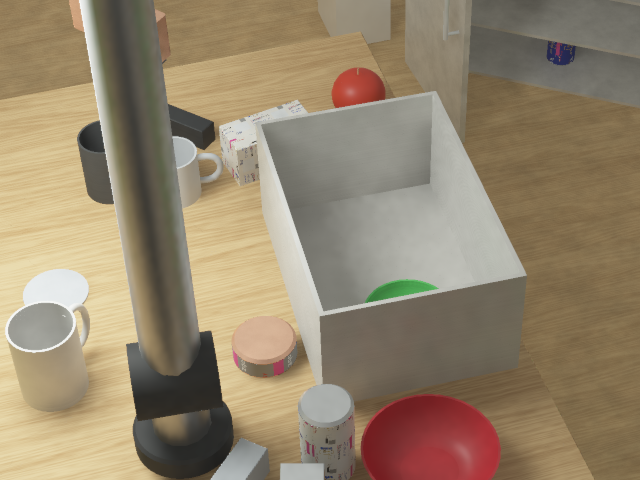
Between the block seen at x=191, y=127 and the mug seen at x=53, y=367, the distance is 0.5 m.
Between the block seen at x=191, y=127 and the mug seen at x=53, y=367, the one closer to the camera is the mug.
The distance from the camera to the can seen at x=264, y=346 is 1.8 m.
